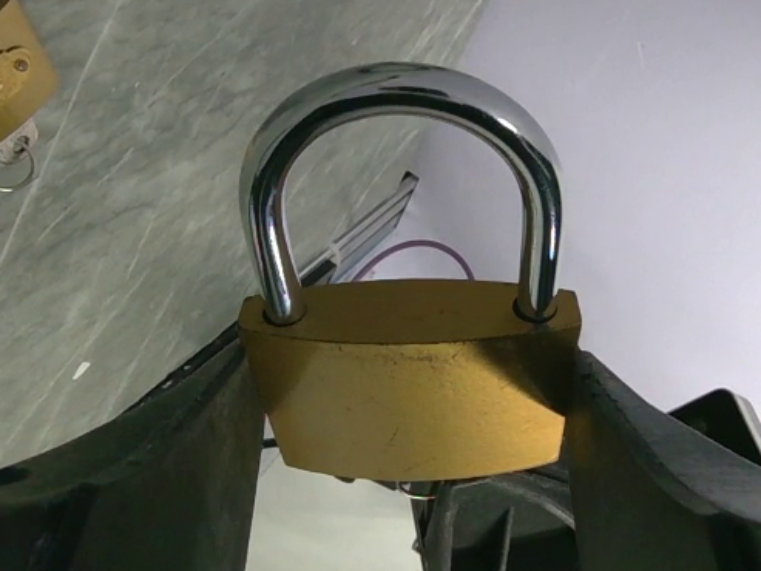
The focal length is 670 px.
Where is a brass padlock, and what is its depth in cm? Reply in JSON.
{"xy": [412, 369], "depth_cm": 11.9}
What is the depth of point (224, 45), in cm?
25.6
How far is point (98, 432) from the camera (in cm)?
9.4
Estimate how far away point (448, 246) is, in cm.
77.8
